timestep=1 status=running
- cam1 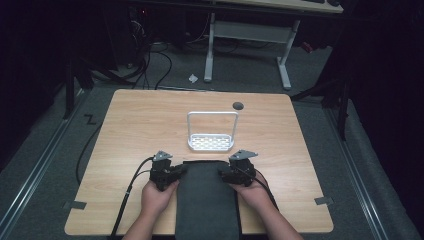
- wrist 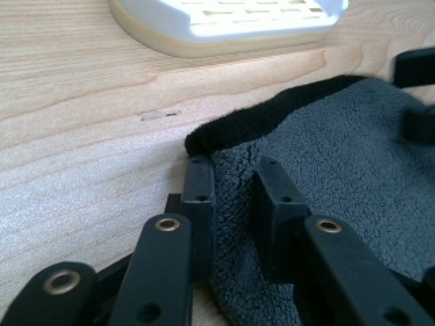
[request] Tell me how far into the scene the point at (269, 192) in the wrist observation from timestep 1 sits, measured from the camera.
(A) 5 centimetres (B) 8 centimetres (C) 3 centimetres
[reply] (B) 8 centimetres
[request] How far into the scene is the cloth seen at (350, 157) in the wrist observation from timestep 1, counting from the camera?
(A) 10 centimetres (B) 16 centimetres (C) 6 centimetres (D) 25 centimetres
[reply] (B) 16 centimetres
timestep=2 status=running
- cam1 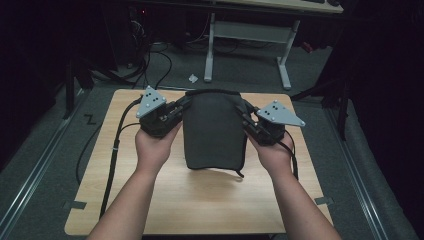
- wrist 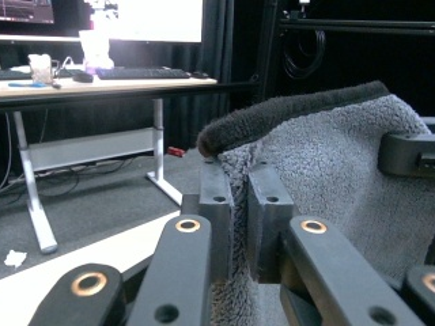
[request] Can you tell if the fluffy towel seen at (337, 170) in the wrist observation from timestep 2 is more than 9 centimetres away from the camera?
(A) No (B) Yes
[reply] (B) Yes
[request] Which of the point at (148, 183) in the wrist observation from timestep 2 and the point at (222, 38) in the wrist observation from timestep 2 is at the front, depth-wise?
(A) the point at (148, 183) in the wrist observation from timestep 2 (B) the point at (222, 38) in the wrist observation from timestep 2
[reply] (A) the point at (148, 183) in the wrist observation from timestep 2
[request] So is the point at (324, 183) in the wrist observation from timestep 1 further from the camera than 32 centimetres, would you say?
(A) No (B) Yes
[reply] (A) No
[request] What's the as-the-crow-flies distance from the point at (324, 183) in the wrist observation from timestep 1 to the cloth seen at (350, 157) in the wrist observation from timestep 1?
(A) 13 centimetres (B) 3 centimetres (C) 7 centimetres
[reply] (B) 3 centimetres
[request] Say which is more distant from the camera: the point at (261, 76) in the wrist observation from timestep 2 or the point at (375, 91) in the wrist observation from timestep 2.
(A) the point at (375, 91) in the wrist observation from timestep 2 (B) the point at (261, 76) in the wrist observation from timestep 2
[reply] (B) the point at (261, 76) in the wrist observation from timestep 2
